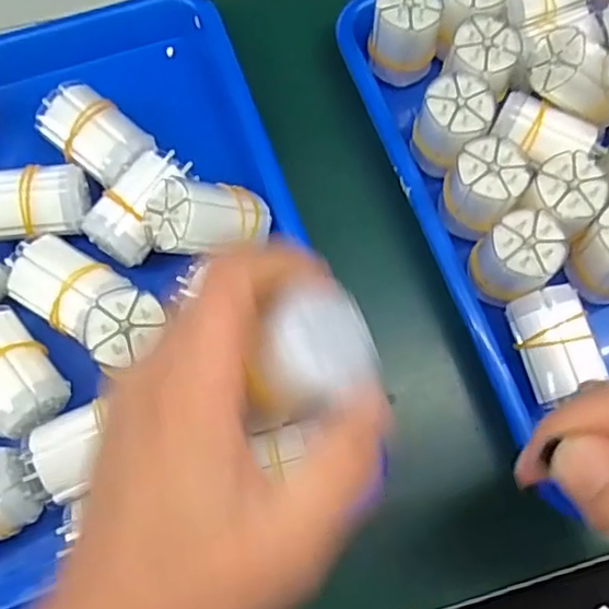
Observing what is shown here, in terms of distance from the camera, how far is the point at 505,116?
0.394 metres

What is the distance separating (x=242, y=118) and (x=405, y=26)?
4.21 inches

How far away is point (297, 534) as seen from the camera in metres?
0.211

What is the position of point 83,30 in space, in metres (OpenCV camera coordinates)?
(-0.137, -0.170, 0.430)

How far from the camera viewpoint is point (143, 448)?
216mm

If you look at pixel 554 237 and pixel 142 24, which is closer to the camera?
pixel 554 237

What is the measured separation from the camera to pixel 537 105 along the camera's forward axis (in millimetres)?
388

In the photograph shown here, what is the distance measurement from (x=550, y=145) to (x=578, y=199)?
0.047m

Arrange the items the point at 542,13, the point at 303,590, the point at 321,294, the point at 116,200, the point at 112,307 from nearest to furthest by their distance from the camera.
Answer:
the point at 303,590 < the point at 321,294 < the point at 112,307 < the point at 116,200 < the point at 542,13

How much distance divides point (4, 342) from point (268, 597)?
0.710 ft

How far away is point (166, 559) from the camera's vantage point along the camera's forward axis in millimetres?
211

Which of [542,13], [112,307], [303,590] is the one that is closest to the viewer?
[303,590]

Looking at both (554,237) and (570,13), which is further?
(570,13)

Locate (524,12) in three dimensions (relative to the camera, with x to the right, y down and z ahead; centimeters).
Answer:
(13.7, -18.2, 42.1)

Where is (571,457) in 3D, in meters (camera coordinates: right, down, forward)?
(0.088, 0.050, 0.232)

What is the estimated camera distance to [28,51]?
0.426 metres

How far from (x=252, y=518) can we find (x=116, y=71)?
1.110 feet

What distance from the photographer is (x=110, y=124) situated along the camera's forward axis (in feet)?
1.279

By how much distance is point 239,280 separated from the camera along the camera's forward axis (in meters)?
0.219

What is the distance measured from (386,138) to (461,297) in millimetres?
103

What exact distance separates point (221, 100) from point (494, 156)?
6.68 inches

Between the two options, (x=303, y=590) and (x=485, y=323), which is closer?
(x=303, y=590)

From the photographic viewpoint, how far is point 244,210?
0.374m
